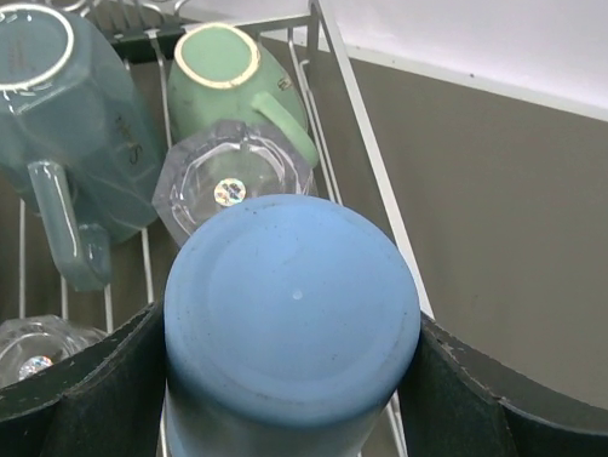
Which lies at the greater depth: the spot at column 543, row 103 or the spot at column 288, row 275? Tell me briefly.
That's the spot at column 543, row 103.
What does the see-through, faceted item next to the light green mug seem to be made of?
Clear glass or plastic
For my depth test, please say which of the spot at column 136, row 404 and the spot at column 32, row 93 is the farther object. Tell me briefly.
The spot at column 32, row 93, by depth.
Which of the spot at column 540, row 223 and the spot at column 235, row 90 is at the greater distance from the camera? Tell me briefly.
The spot at column 540, row 223 is further away.
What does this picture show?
A gripper holds a light blue, rounded object above a wire rack where green and teal mugs and clear faceted glasses sit upside down.
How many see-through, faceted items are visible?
Two
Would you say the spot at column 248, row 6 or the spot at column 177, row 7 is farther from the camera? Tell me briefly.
the spot at column 248, row 6
